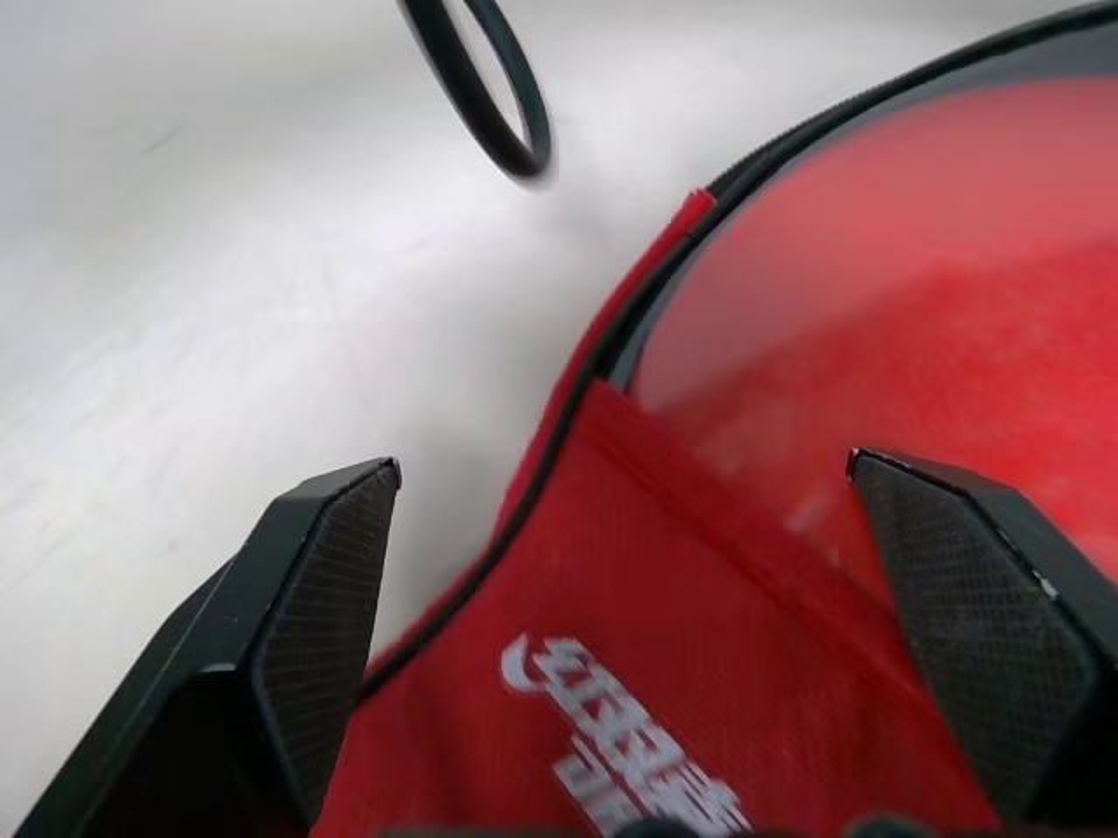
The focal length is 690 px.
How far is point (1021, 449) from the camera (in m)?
0.101
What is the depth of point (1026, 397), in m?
0.103
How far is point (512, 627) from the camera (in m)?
0.103
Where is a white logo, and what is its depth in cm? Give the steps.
Position in the image: (626, 772)
Endpoints: (571, 796), (649, 716)
Span in pixels = √((649 − 571)² + (796 − 716)²) = 112 px
Real span ≈ 1.5 cm
Depth = focal length × real span / span in pixels = 690 × 1.5 / 112 = 9.2 cm
